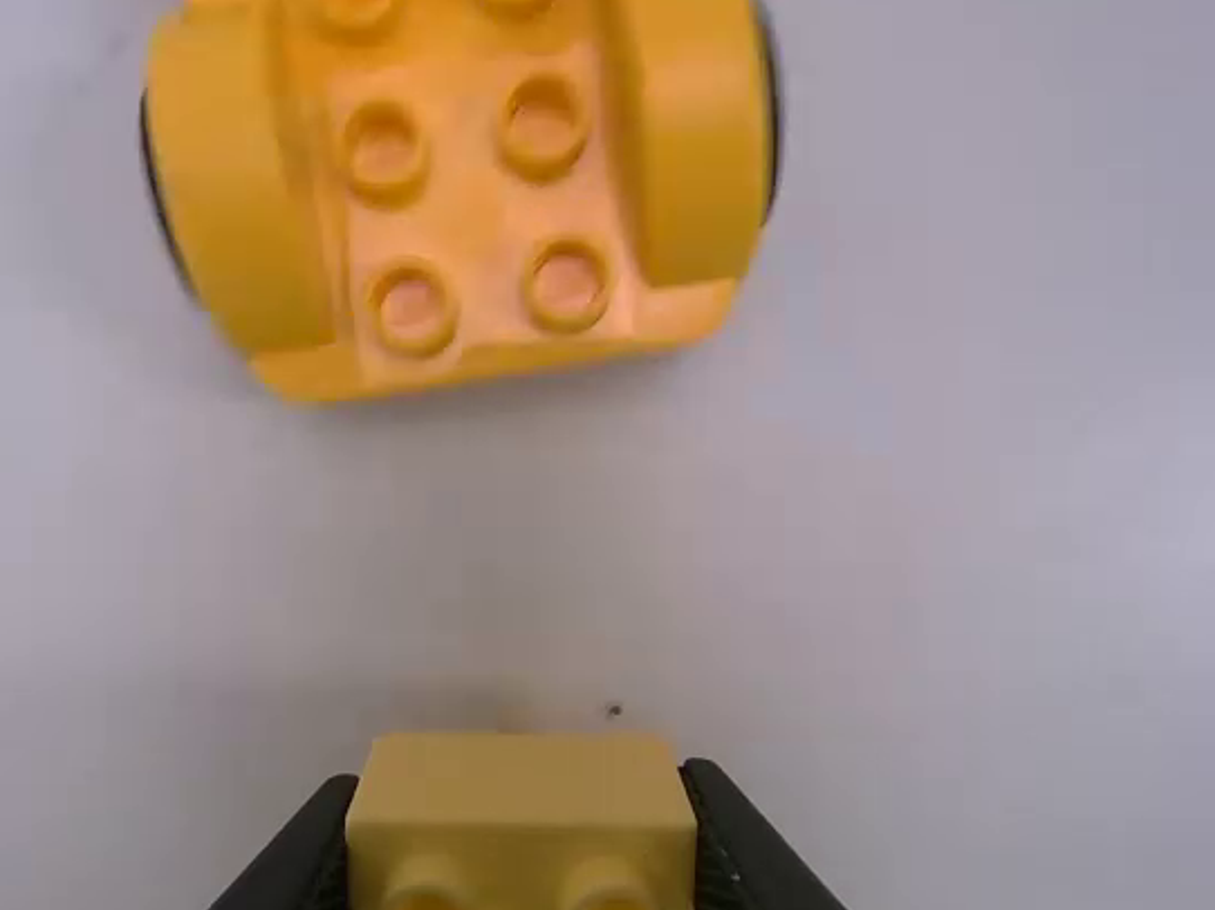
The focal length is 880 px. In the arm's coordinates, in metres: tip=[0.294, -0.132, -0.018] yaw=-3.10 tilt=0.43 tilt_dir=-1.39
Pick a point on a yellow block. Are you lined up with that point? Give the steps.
Yellow block: at (521, 810)
Going straight down, the gripper lands at: (521, 816)
Gap right in the picture: about 0.001 m
Gap up in the picture: about 0.007 m
Picture right, in the arm's axes = (cos(yaw), sin(yaw)) = (cos(-3.10), sin(-3.10)) = (-0.999, -0.042)
Picture up, in the arm's axes = (-sin(yaw), cos(yaw)) = (0.042, -0.999)
Move = gap right * picture right + gap up * picture up = 0.001 * (-0.999, -0.042) + 0.007 * (0.042, -0.999) = (-0.001, -0.007) m
New position = tip + move = (0.294, -0.132) + (-0.001, -0.007) = (0.293, -0.139) m
Distance to move = sqrt((-0.001)^2 + (-0.007)^2) = 0.007 m
Lined up (within 0.02 m)? 0.007 < 0.02, so yes
